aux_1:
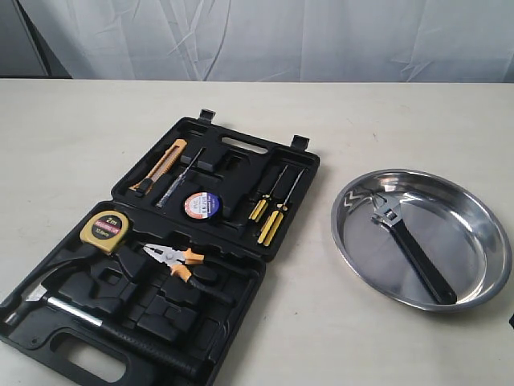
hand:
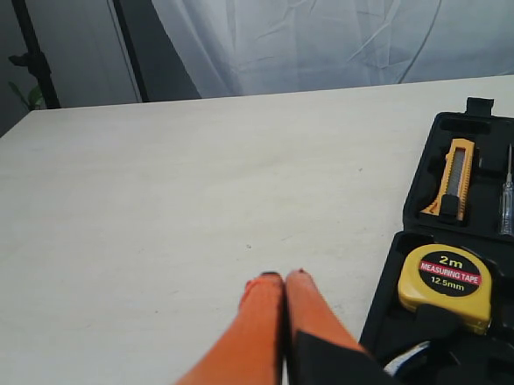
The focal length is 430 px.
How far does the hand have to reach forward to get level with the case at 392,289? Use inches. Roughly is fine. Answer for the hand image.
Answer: 7 in
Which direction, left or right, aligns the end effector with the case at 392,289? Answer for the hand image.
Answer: right
